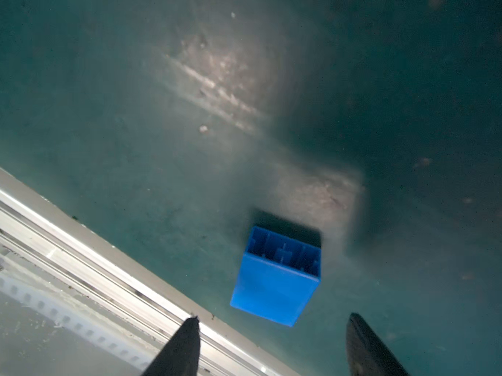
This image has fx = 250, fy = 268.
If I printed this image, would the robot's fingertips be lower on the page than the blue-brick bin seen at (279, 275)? Yes.
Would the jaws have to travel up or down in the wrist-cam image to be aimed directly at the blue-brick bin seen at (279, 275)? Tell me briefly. Go up.
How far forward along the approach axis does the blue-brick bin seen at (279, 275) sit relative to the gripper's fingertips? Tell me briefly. 12 mm more.
